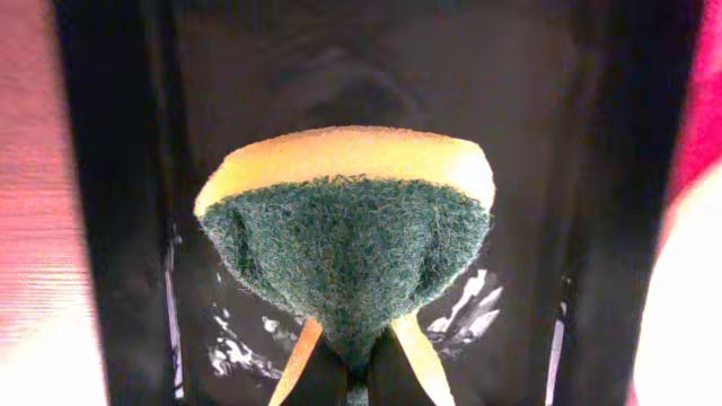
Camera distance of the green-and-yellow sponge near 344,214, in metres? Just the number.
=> 0.058
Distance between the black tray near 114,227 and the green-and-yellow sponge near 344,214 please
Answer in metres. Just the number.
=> 0.110
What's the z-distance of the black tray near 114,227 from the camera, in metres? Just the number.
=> 0.128
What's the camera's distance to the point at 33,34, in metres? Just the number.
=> 0.147
